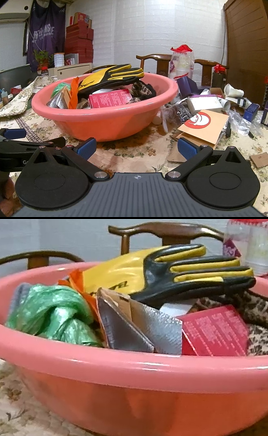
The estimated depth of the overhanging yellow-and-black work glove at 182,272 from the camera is 0.293 metres.
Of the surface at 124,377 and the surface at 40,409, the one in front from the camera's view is the surface at 124,377.
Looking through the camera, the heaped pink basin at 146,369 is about 0.122 metres away.
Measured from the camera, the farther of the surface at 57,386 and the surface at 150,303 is the surface at 150,303.
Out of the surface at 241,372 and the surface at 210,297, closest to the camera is the surface at 241,372.
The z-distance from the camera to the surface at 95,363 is 0.125 metres.
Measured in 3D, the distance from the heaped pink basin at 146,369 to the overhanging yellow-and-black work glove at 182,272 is 0.190 metres.
